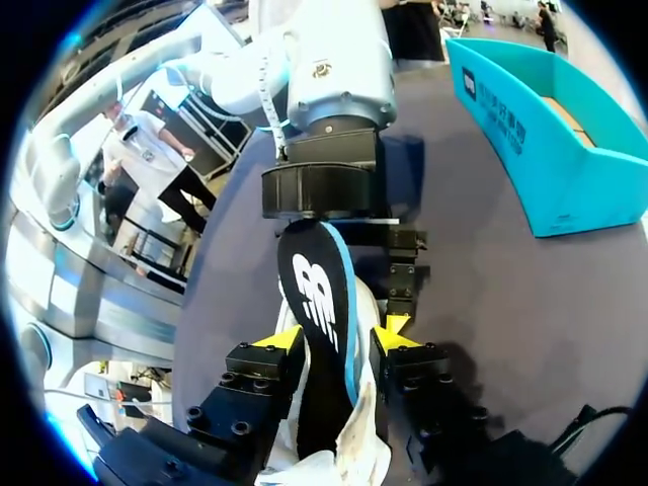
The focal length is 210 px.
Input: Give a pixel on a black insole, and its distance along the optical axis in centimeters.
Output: (x=316, y=304), 11.8 cm
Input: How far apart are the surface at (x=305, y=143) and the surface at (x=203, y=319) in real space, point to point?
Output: Close to 37.0 cm.
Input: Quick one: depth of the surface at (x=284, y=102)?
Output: Estimated at 19.4 cm.
